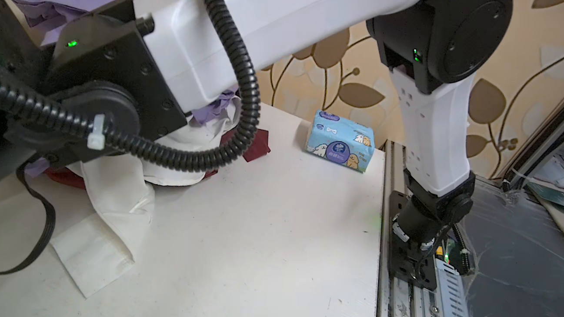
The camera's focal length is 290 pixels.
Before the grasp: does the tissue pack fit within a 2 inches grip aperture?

no

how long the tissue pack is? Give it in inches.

5.1

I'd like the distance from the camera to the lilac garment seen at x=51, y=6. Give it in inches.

15.9

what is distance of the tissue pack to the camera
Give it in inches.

22.9

